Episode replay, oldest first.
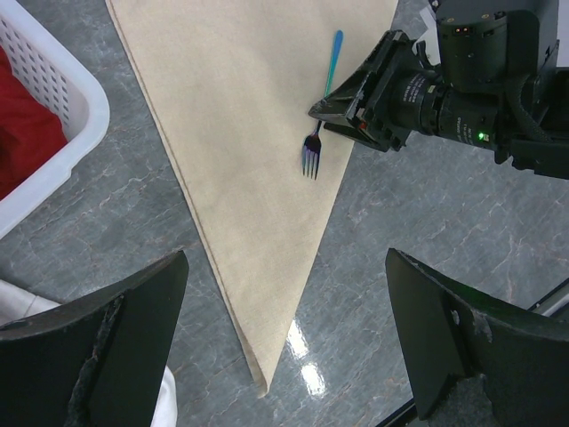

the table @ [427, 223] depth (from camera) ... 0.486 metres
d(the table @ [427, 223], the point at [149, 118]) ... 0.378 metres
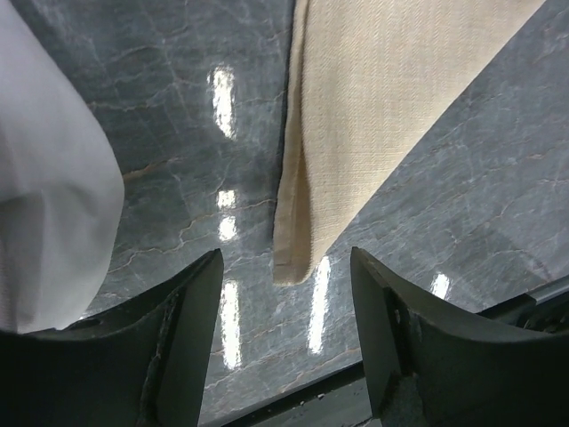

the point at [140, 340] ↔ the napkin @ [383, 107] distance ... 0.155 metres
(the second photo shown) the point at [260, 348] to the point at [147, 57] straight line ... 0.179 metres
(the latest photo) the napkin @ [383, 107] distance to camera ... 0.176 metres
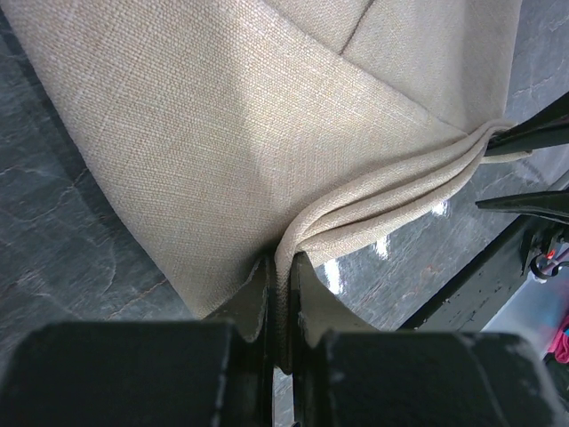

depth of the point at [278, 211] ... 0.144 metres
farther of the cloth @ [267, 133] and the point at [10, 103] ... the cloth @ [267, 133]
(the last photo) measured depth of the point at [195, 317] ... 0.149 metres
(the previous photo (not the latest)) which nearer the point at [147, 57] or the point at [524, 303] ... the point at [147, 57]
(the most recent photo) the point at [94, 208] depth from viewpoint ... 0.109 metres
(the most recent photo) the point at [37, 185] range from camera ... 0.098 metres
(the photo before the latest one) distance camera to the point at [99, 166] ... 0.110 metres
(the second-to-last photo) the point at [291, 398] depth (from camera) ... 0.272 metres
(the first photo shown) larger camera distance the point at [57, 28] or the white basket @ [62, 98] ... the point at [57, 28]
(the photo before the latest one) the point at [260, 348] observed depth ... 0.227 metres
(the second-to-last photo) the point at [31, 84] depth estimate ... 0.092 metres
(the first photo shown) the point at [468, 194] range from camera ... 0.519 metres
